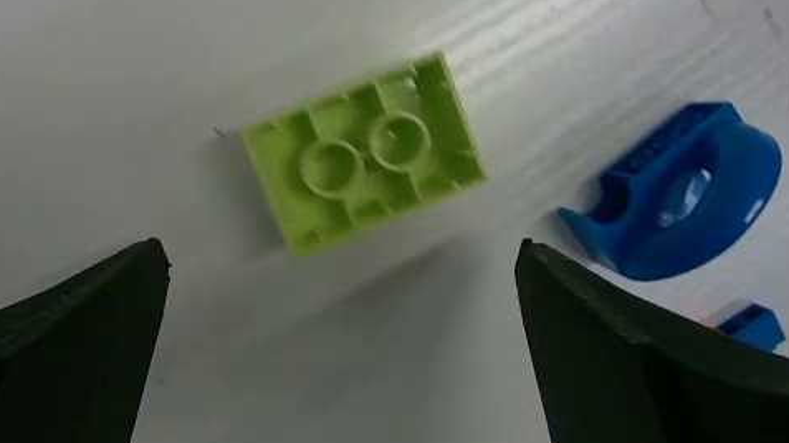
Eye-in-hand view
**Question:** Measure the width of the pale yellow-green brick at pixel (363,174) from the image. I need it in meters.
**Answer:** Around 0.030 meters, I'd say.

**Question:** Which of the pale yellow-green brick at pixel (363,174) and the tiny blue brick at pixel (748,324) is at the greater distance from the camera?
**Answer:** Farther: the tiny blue brick

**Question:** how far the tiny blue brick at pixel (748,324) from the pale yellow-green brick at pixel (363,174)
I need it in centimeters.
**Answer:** They're about 11.8 centimeters apart.

